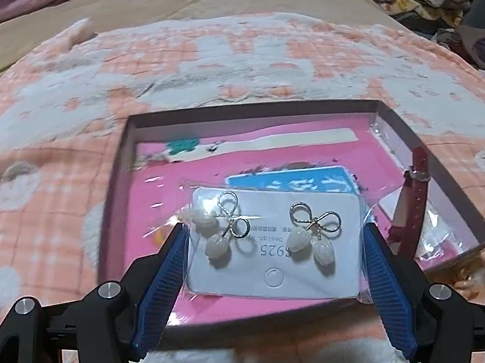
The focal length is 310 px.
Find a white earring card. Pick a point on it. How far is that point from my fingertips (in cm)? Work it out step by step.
Where the fingertips would meet: at (272, 234), depth ≈ 13.1 cm
White earring card: at (258, 266), depth ≈ 10.4 cm
Ahead = object depth − fingertip depth = 10.4 − 13.1 = -2.7 cm
Right of the fingertips ≈ -0.5 cm
Down from the fingertips ≈ 0.5 cm
Total distance = √(ahead² + right² + down²) = √((-2.7)² + (-0.5)² + 0.5²) = 2.8 cm
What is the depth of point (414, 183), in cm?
21.8
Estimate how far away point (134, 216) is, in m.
0.249
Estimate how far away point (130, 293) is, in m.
0.074
